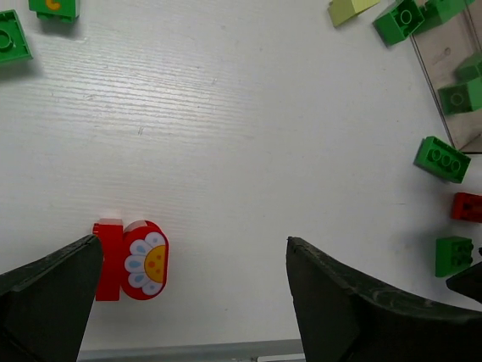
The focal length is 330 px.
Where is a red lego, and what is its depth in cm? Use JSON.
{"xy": [468, 203], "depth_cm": 38.0}
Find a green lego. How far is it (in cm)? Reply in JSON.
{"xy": [454, 250], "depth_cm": 38.2}
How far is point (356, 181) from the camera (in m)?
0.36
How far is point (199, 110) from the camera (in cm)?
30.5
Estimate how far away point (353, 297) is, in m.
0.08
